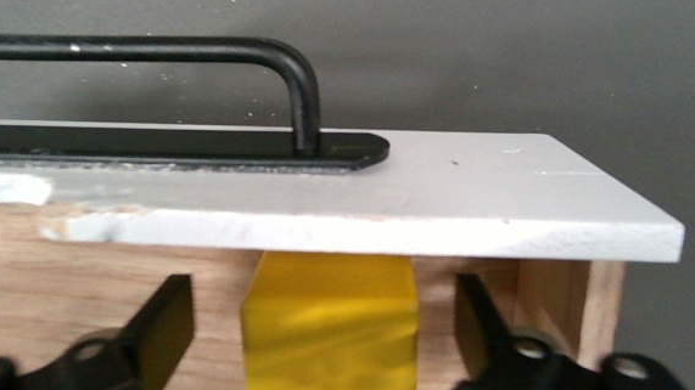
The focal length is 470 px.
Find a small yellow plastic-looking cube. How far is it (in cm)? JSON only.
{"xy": [330, 320], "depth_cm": 12.7}
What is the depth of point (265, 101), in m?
0.285
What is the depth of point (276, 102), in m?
0.285
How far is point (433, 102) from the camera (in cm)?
28.2
